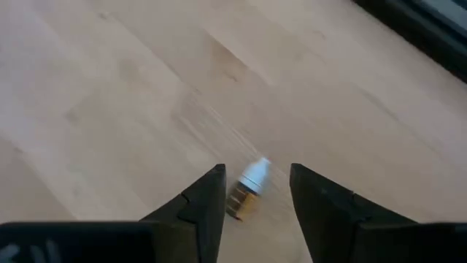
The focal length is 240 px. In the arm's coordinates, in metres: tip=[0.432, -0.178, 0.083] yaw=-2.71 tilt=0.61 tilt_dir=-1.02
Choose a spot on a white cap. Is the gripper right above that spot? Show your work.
White cap: pixel (255, 174)
Going straight down, the gripper lands at: (257, 180)
Offset right in the picture ≈ 0.000 m
Offset up in the picture ≈ 0.004 m
Picture right, in the arm's axes = (cos(yaw), sin(yaw)) = (cos(-2.71), sin(-2.71)) = (-0.908, -0.418)
Picture up, in the arm's axes = (-sin(yaw), cos(yaw)) = (0.418, -0.908)
Move = offset right × picture right + offset up × picture up = 0.000 × (-0.908, -0.418) + 0.004 × (0.418, -0.908) = (0.002, -0.004) m
Goal = tip + move = (0.432, -0.178) + (0.002, -0.004) = (0.434, -0.182) m
Distance to move = √(0.002² + (-0.004)²) = 0.004 m
Lined up (within 0.02 m)? 0.004 < 0.02, so yes
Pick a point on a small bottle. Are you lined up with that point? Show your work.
Small bottle: pixel (245, 192)
Going straight down, the gripper lands at: (257, 180)
Offset right in the picture ≈ -0.008 m
Offset up in the picture ≈ -0.008 m
Picture right, in the arm's axes = (cos(yaw), sin(yaw)) = (cos(-2.71), sin(-2.71)) = (-0.908, -0.418)
Picture up, in the arm's axes = (-sin(yaw), cos(yaw)) = (0.418, -0.908)
Move = offset right × picture right + offset up × picture up = -0.008 × (-0.908, -0.418) + (-0.008) × (0.418, -0.908) = (0.004, 0.011) m
Goal = tip + move = (0.432, -0.178) + (0.004, 0.011) = (0.436, -0.167) m
Distance to move = √(0.004² + 0.011²) = 0.012 m
Lined up (within 0.02 m)? 0.012 < 0.02, so yes
